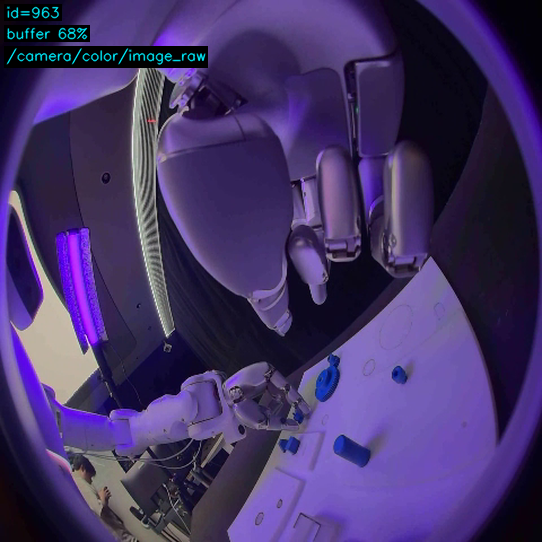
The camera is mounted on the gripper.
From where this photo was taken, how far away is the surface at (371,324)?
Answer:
Roughly 239 millimeters.
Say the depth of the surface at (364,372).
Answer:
Roughly 184 millimeters.
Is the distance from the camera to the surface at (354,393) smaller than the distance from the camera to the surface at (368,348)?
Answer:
Yes.
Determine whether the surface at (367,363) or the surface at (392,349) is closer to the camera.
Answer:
The surface at (392,349).
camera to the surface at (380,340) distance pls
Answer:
Roughly 193 millimeters.
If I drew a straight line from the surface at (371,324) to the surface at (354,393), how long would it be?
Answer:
Roughly 108 millimeters.
